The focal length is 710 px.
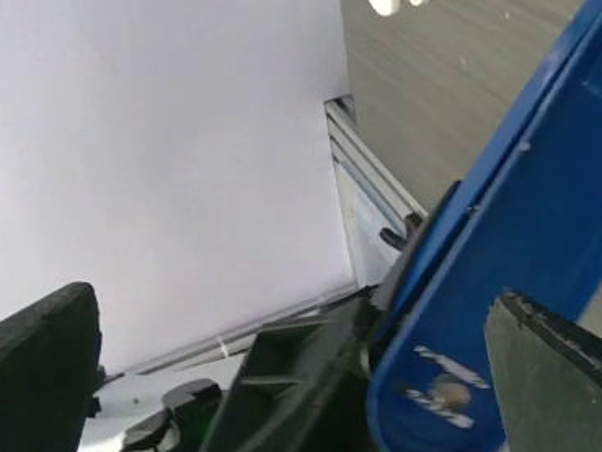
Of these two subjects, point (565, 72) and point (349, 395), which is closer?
point (565, 72)

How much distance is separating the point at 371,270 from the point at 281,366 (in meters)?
0.585

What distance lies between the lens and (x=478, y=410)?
0.173 m

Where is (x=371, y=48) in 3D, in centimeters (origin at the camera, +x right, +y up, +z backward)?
(6.1, 15.4, -60.8)

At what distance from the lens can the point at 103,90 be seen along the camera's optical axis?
695 mm

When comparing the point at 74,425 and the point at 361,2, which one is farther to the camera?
the point at 361,2

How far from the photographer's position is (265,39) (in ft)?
2.379

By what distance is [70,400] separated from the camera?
0.428ft

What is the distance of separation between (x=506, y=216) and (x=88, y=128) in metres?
0.608

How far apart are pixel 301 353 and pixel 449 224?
0.304 ft

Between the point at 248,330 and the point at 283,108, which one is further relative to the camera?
the point at 248,330

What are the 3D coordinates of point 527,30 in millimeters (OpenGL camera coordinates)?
(122, 105, -375)

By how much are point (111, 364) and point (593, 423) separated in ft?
2.761

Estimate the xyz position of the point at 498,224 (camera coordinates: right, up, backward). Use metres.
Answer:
(0.048, 0.000, -0.170)

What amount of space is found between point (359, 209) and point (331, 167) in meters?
0.076

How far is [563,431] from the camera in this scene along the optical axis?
0.107 meters

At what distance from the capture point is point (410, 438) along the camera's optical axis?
175 mm

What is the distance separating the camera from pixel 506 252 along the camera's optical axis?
0.171 meters

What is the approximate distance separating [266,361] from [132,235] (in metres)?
0.546

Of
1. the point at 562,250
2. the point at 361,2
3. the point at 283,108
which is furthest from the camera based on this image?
the point at 283,108

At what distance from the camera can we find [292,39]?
736 millimetres

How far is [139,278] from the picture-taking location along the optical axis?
2.721ft

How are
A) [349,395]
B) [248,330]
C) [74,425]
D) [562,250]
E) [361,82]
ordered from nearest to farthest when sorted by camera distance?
[74,425] → [562,250] → [349,395] → [361,82] → [248,330]
